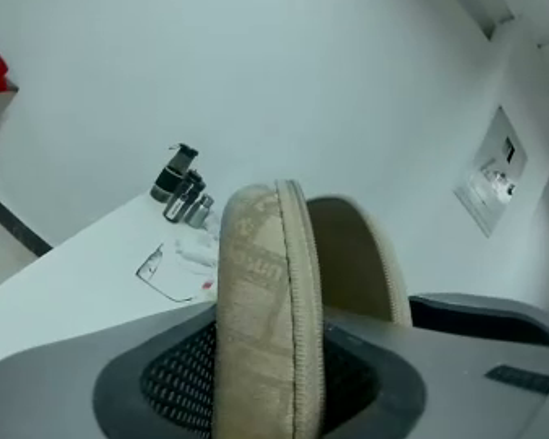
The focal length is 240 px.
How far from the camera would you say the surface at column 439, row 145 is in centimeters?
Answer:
Approx. 121.2 cm
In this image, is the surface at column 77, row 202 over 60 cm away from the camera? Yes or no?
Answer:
Yes
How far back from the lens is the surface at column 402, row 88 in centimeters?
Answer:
Approx. 109.6 cm
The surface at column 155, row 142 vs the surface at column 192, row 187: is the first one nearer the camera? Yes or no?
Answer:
No
